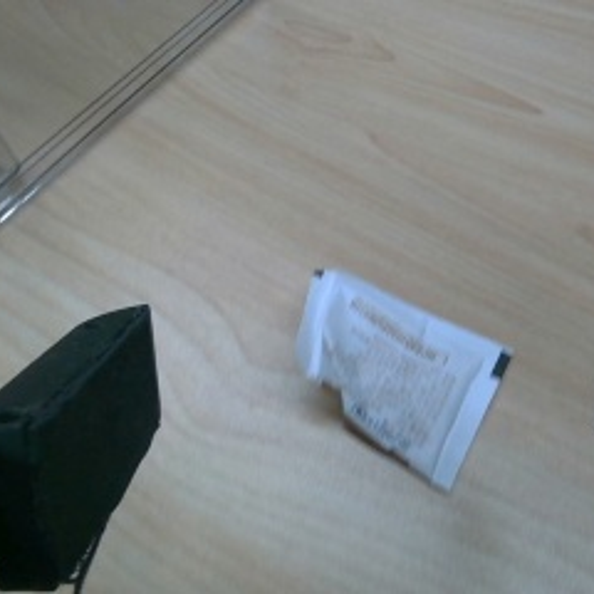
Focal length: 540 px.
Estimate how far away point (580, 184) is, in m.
0.209
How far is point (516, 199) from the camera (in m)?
0.206
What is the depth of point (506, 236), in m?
0.197
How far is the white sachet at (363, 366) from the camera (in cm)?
15.7
